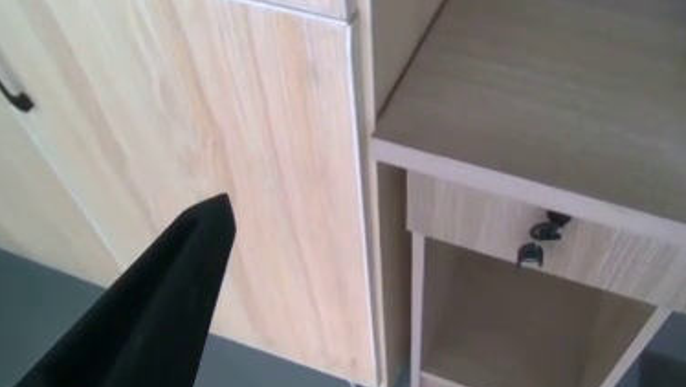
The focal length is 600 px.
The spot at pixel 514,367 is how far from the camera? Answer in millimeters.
958 mm

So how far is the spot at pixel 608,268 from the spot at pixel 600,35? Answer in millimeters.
237 mm

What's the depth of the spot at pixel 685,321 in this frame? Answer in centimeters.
112.0 cm

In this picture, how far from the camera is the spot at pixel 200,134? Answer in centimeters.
64.0 cm

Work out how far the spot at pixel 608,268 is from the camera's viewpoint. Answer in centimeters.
54.8 cm

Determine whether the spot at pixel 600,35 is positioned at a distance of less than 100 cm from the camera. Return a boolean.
True

